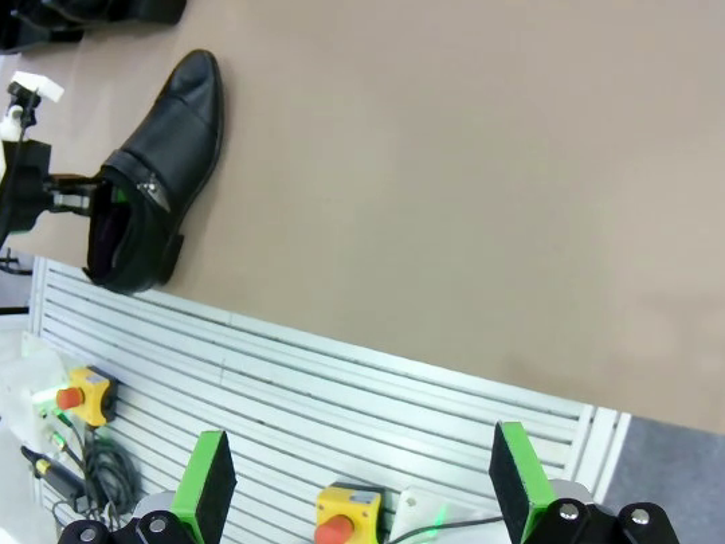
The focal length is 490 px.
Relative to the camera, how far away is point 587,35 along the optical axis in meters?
0.38

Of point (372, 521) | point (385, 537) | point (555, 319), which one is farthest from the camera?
point (385, 537)

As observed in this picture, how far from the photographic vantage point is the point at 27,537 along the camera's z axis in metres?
0.79

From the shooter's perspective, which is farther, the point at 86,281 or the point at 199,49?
the point at 86,281

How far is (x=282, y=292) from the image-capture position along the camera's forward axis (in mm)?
482

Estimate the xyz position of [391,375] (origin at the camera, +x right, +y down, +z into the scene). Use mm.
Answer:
(35, 125, 585)

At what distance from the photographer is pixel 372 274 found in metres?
0.45

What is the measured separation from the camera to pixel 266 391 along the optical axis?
647mm

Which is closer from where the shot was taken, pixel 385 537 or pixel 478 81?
pixel 478 81

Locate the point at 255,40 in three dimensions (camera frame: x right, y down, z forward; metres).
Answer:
(-0.118, -0.261, 0.501)

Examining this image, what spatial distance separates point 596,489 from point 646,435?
80.1 cm

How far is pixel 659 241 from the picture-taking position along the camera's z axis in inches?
14.17

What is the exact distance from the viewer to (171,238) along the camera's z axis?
493mm

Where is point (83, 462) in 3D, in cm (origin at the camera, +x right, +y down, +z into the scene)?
(-50.7, 34.0, 73.9)

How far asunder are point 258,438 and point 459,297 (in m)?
0.39

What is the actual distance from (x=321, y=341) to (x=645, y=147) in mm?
437

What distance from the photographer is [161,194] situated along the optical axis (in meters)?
0.46

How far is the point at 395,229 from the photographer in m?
0.44

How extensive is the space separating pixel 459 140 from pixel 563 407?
31.9 centimetres

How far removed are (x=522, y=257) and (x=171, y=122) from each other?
369 millimetres

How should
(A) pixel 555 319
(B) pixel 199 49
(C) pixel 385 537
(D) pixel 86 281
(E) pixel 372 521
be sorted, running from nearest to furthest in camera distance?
(A) pixel 555 319 < (B) pixel 199 49 < (E) pixel 372 521 < (C) pixel 385 537 < (D) pixel 86 281

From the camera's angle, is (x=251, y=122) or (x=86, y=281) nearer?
(x=251, y=122)

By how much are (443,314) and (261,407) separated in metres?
0.34
